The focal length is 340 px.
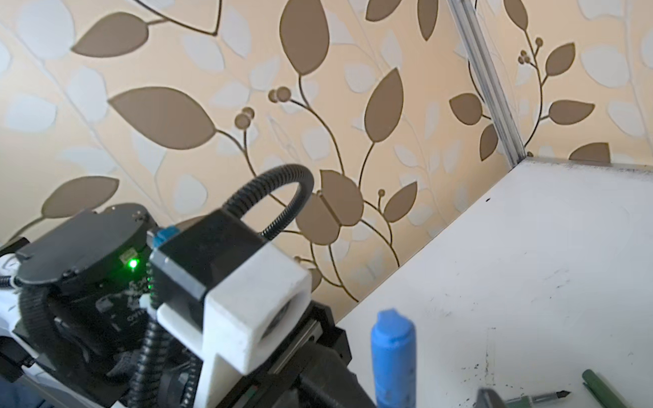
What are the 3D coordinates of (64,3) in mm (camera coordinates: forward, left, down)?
(600, 382, -279)

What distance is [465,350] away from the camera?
45.0 cm

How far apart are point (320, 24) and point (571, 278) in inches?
24.03

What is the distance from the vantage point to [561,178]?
0.61 metres

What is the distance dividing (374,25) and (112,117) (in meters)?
0.50

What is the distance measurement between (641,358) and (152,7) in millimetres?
824

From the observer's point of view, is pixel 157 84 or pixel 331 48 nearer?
pixel 157 84

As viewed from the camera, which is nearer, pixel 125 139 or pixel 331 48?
pixel 125 139

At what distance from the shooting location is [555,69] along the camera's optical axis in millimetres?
596

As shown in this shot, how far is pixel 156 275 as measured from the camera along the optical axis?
12.9cm

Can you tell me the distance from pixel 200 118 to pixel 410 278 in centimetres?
48.4

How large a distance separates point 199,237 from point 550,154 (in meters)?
0.83

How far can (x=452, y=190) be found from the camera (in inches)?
31.82

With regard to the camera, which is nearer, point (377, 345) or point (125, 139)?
point (377, 345)

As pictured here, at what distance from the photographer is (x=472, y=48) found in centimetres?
74.0

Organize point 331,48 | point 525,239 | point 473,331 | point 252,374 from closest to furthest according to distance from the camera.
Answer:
point 252,374, point 473,331, point 525,239, point 331,48

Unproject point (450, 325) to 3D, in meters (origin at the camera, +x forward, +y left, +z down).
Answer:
(0.505, -0.200, 0.182)

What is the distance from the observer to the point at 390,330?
82 mm

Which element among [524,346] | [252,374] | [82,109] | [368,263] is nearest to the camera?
[252,374]

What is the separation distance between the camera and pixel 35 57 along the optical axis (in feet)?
1.98

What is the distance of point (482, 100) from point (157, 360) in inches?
32.92

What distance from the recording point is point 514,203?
2.124ft

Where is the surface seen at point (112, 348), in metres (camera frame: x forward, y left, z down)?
(0.197, 0.108, 0.071)
